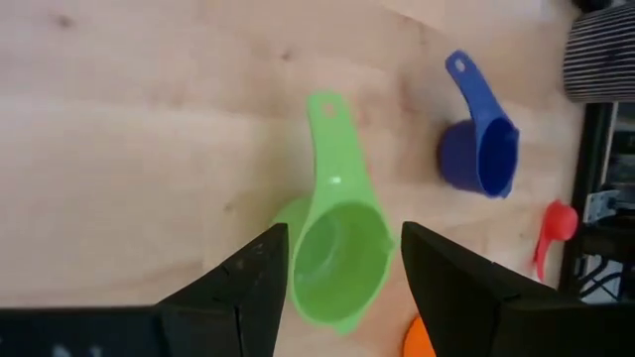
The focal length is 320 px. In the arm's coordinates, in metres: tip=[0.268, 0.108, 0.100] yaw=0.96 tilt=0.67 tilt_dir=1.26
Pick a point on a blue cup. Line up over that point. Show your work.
Blue cup: at (479, 140)
Going straight down, the gripper lands at: (226, 189)
Offset right in the picture ≈ 0.202 m
Offset up in the picture ≈ 0.025 m
Picture right, in the arm's axes = (cos(yaw), sin(yaw)) = (cos(0.96), sin(0.96)) = (0.574, 0.819)
Picture up, in the arm's axes = (-sin(yaw), cos(yaw)) = (-0.819, 0.574)
Move = offset right · picture right + offset up · picture up = 0.202 · (0.574, 0.819) + 0.025 · (-0.819, 0.574) = (0.095, 0.180) m
Target = tip + move = (0.268, 0.108) + (0.095, 0.180) = (0.363, 0.288) m
Length of the move = √(0.095² + 0.180²) = 0.204 m
Lined up before the move (within 0.02 m)? 0.204 ≥ 0.02, so no
